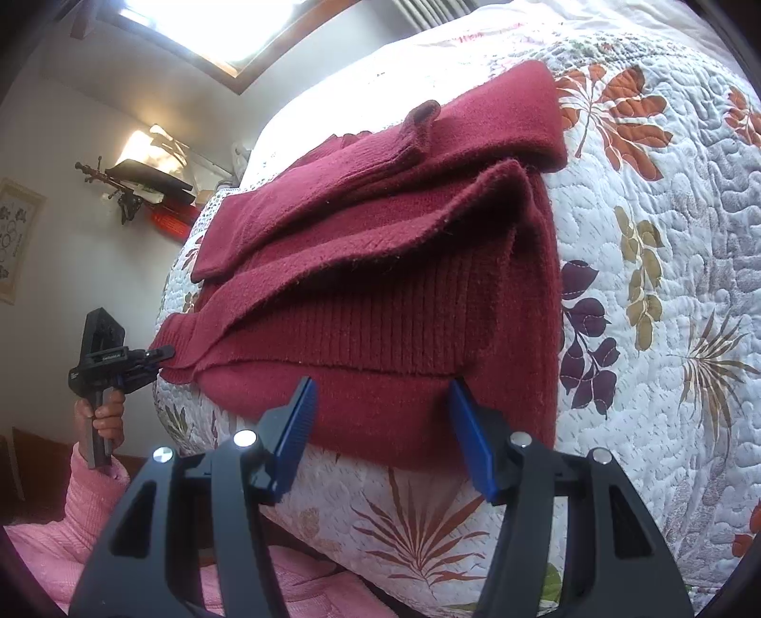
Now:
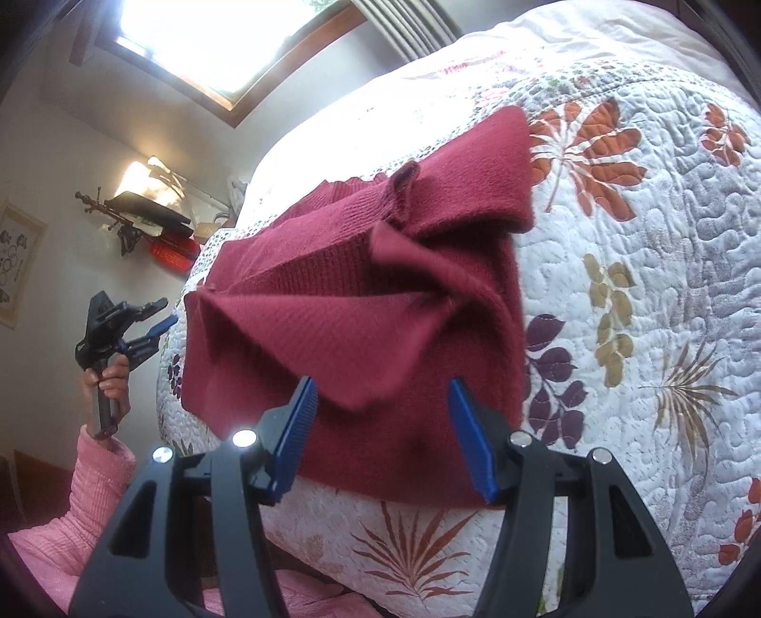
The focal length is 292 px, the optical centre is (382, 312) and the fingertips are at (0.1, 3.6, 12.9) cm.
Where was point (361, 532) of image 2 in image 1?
[363, 506]
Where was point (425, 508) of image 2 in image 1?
[441, 478]
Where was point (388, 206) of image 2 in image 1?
[407, 137]
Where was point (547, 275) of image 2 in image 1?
[579, 219]
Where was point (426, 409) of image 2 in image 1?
[448, 371]
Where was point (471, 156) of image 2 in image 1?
[496, 96]
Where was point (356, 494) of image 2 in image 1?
[361, 461]
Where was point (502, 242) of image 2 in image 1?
[534, 178]
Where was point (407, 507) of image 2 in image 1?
[420, 476]
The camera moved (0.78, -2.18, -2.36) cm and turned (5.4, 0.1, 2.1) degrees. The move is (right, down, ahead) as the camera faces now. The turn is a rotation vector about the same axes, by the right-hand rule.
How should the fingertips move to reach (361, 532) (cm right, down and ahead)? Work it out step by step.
Match in image 1: (363, 506)
Lens distortion: too large to triangulate
Estimated depth ≈ 16.8 cm
Right of the camera ≈ -1.5 cm
Down from the camera ≈ 16.1 cm
From the fingertips = (right, down, depth) - fingertips = (-1.5, 16.1, 16.8) - (0.1, 3.6, 12.9) = (-1.6, 12.5, 3.9) cm
Between the fingers? no
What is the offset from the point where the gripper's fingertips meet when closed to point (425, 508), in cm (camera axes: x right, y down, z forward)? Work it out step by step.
Match in image 1: (441, 478)
Lens distortion: noticeable, but triangulation still works here
With the camera's turn undone = (441, 478) rotated by (-5.4, -0.1, -2.1) degrees = (451, 514)
Disparity in x = 451 - 425 = 26 px
Pixels from centre = 451 - 382 = 69 px
Depth = (focal length · move right - pixels from centre · move ahead) / disparity = (292 · 0.78 - 69 · (-2.36)) / 26 = (227.76 - (-162.84)) / 26 = 390.6 / 26 = 15.0 cm
Right of the camera ≈ 2.7 cm
Down from the camera ≈ 12.2 cm
From the fingertips = (right, down, depth) - fingertips = (2.7, 12.2, 15.0) - (0.1, 3.6, 12.9) = (2.6, 8.6, 2.1) cm
Between the fingers? no
